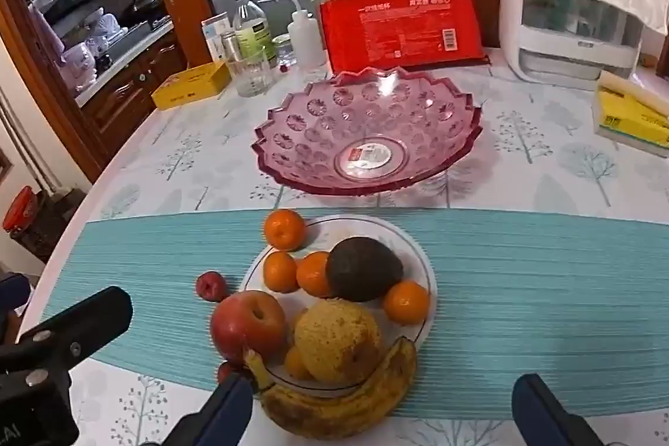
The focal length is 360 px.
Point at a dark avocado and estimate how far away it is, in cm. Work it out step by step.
Location: (362, 267)
Opposite edges: (326, 269), (403, 269)
Size in pixels = 403 − 326 = 77 px
Physical size ≈ 6.7 cm
Distance = focal length × physical size / size in pixels = 360 × 6.7 / 77 = 31.3 cm
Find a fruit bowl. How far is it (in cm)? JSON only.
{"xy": [372, 131], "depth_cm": 48.1}
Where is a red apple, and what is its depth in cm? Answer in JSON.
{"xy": [245, 319], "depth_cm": 27.9}
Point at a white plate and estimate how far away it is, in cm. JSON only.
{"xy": [329, 230], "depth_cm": 39.5}
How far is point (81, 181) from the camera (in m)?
1.11
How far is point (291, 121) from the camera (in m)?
0.45
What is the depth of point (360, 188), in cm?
32.6
